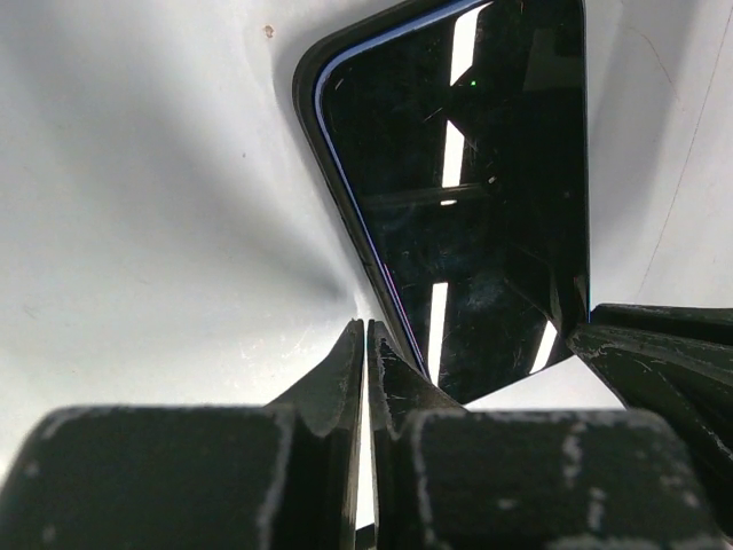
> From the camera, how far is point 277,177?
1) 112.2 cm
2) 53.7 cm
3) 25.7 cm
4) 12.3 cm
4
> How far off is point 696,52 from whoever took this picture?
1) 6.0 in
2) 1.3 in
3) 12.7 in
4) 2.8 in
1
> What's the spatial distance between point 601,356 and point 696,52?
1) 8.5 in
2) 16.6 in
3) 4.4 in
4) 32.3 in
3
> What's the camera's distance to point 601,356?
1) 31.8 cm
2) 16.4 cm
2
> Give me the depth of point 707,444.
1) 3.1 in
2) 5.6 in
2
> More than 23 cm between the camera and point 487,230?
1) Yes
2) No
2
